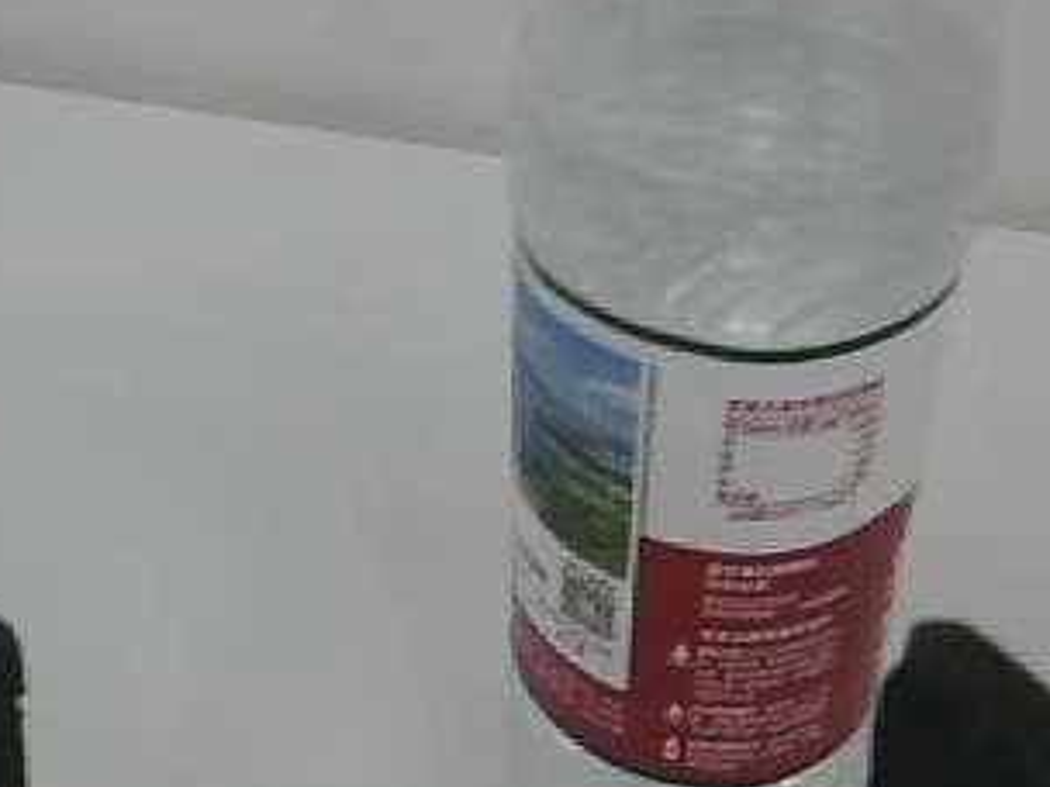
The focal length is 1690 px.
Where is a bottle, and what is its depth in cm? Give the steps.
Position in the image: (747, 112)
Opposite edges: (516, 231), (968, 231)
Apparent size = 968 - 516 = 452 px
True size ≈ 5.9 cm
Distance = focal length × true size / apparent size = 1690 × 5.9 / 452 = 22.1 cm
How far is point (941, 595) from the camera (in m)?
0.35
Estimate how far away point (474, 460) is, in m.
0.39
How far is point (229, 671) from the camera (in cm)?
33.8
